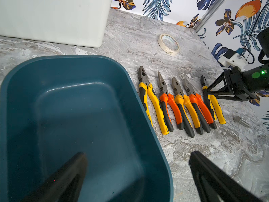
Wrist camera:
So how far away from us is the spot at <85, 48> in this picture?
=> 279 millimeters
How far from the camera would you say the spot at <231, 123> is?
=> 375 millimeters
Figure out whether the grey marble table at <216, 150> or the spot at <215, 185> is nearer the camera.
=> The spot at <215, 185>
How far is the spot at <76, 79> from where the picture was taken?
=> 225 millimeters
